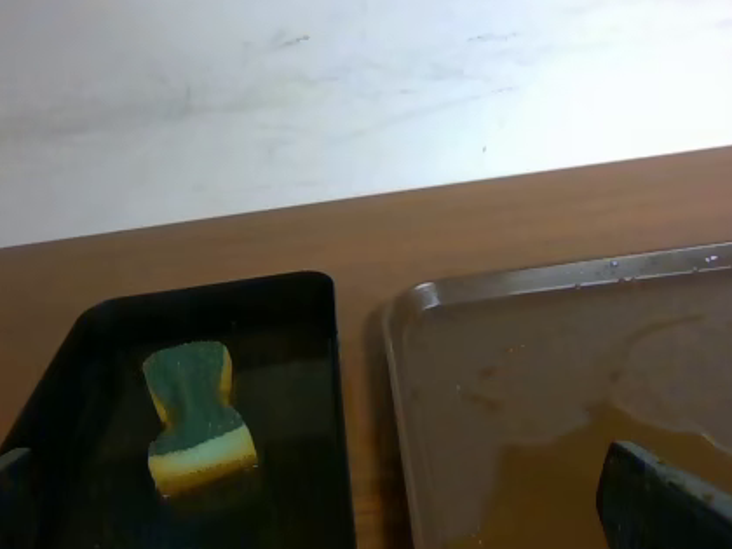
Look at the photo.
Prompt: From the viewpoint of this shot, is pixel 598,194 under 40 centimetres away?
Response: no

Prompt: From the viewpoint of this shot, is pixel 558,497 under 40 centimetres away?
Response: yes

Prompt: From the viewpoint of this shot, is pixel 206,276 under 26 centimetres away?
Response: no

Prompt: From the viewpoint of this shot, is pixel 65,502 under 61 centimetres away?
Response: yes

Prompt: From the viewpoint of this shot, is pixel 476,265 under 19 centimetres away?
Response: no

